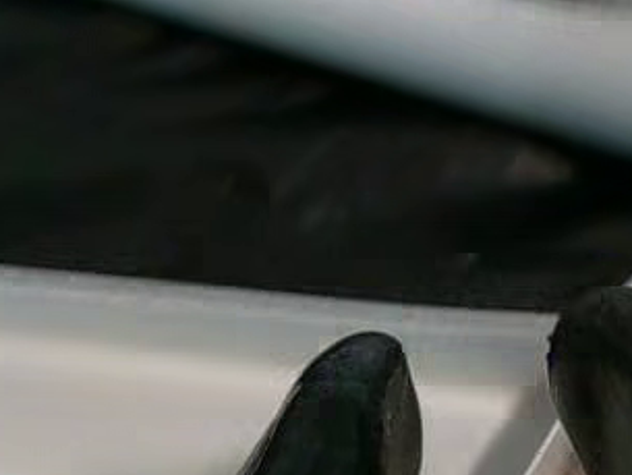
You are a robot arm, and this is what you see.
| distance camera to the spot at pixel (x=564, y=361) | 96 millimeters |
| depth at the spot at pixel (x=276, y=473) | 69 millimeters |
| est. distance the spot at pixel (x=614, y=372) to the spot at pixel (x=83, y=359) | 125 millimeters |
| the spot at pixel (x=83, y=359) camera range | 178 millimeters |
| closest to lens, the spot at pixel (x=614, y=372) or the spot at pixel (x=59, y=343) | The spot at pixel (x=614, y=372) |
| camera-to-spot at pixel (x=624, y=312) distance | 83 millimeters |
